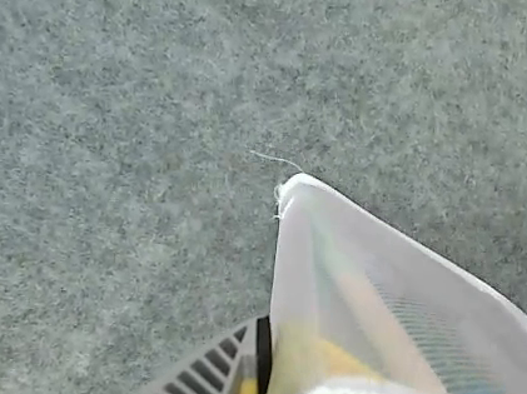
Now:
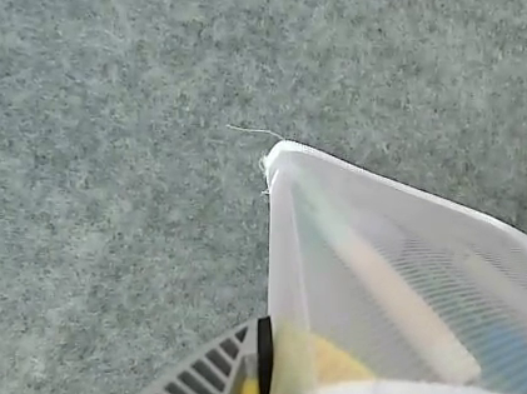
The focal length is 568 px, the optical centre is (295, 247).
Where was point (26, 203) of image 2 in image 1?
[104, 205]
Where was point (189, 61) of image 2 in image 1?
[280, 103]
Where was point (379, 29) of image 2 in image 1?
[458, 105]
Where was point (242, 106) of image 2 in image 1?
[320, 153]
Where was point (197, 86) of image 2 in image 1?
[282, 127]
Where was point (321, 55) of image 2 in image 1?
[400, 119]
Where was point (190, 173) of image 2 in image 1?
[261, 205]
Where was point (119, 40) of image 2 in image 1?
[220, 72]
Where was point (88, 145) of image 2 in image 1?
[172, 162]
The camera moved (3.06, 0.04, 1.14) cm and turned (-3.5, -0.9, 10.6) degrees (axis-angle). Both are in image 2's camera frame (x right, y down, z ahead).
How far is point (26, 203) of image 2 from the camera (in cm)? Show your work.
Same point in image 1: (104, 205)
Lens distortion: small
With the camera's turn undone = (104, 205) rotated by (3.5, 0.9, -10.6) degrees = (105, 206)
Shift in x = 105 - 26 = 79 px
Pixels from centre = 105 - 295 = -190 px
Depth = (focal length * move right - pixels from centre * move ahead) / shift = (568 * 3.06 - (-190) * 1.14) / 79 = (1738.08 - (-216.6)) / 79 = 1954.68 / 79 = 24.7 cm
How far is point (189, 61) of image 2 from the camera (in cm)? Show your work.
Same point in image 1: (280, 103)
Lens distortion: small
With the camera's turn undone = (280, 103) rotated by (3.5, 0.9, -10.6) degrees = (259, 70)
Shift in x = 259 - 189 = 70 px
Pixels from centre = 259 - 295 = -36 px
Depth = (focal length * move right - pixels from centre * move ahead) / shift = (568 * 3.06 - (-36) * 1.14) / 70 = (1738.08 - (-41.04)) / 70 = 1779.12 / 70 = 25.4 cm
